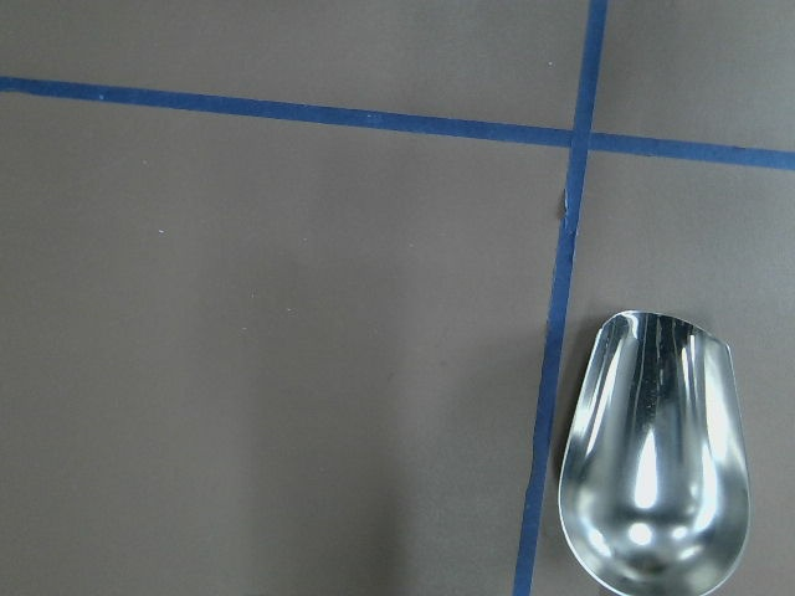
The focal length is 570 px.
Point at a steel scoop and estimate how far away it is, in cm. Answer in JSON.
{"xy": [655, 497], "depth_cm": 31.3}
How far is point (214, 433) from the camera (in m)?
0.348
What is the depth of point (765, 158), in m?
0.324
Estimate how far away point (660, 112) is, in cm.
32.7
